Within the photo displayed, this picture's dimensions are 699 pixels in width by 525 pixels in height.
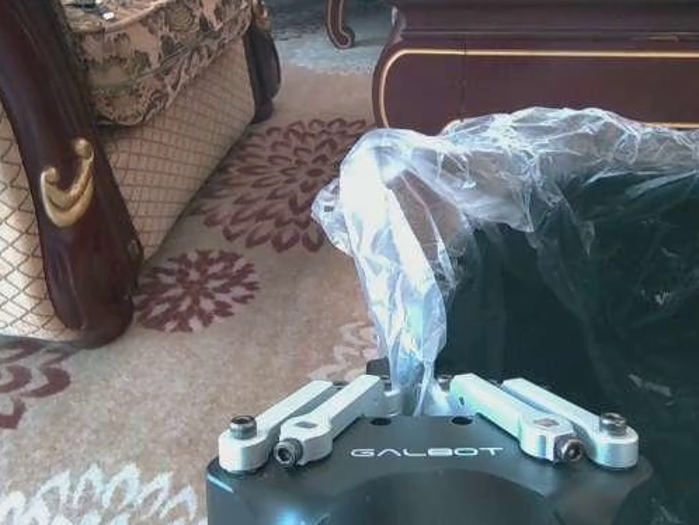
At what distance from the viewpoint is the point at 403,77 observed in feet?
2.381

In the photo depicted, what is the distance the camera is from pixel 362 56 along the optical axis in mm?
1950

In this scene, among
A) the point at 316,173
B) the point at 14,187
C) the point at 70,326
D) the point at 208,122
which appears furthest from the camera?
the point at 316,173

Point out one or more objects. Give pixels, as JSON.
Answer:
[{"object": "crinkly clear plastic bag", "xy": [490, 193]}]

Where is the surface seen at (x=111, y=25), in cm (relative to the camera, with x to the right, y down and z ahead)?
(-34.2, -34.1, 79.9)

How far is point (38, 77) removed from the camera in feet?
2.300

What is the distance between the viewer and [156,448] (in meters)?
0.762

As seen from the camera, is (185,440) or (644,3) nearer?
(644,3)

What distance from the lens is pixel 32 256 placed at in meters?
0.758

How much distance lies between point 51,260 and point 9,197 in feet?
0.325

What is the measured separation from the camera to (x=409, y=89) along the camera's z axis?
73.5 centimetres

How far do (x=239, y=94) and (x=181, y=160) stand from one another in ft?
1.112

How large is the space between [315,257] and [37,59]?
546mm

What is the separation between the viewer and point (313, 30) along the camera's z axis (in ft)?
7.309

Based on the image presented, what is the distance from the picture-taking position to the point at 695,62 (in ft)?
2.104

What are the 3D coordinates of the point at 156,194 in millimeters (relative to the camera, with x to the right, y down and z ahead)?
(-349, -124, 1019)

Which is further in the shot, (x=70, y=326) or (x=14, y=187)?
(x=70, y=326)

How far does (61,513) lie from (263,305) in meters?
0.408
